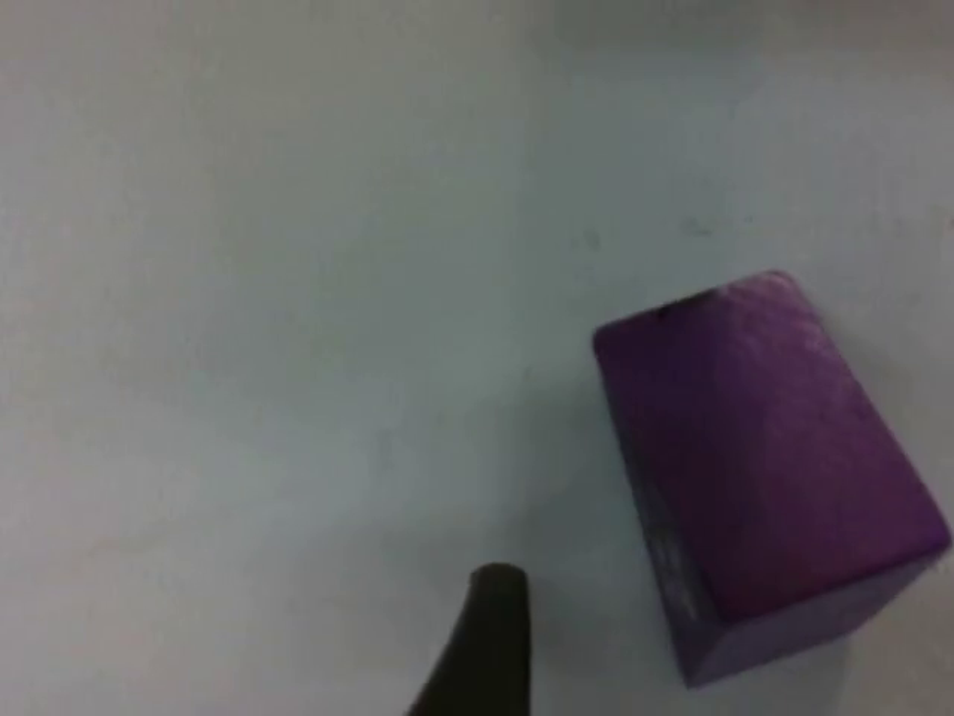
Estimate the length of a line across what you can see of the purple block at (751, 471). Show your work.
Actual size ≈ 3.4 cm
Edges: (637, 510), (886, 426)
Size in pixels = sqrt((886 - 637)^2 + (510 - 426)^2) = 263 px
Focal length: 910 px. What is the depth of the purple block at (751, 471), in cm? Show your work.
Depth = focal length * actual size / size in pixels = 910 * 3.4 / 263 = 11.8 cm
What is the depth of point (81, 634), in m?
0.127
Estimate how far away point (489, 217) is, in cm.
12.1
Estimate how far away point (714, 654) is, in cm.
11.5
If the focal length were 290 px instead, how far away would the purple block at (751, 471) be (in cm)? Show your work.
Depth = focal length * actual size / size in pixels = 290 * 3.4 / 263 = 3.7 cm
